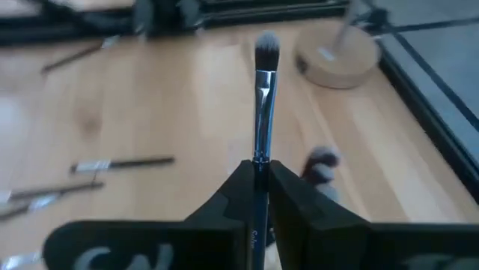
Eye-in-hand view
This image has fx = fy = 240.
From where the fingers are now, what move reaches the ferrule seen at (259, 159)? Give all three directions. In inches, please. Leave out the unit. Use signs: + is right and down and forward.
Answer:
-0.1, -0.3, +0.0
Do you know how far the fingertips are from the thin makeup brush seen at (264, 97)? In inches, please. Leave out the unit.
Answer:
1.4
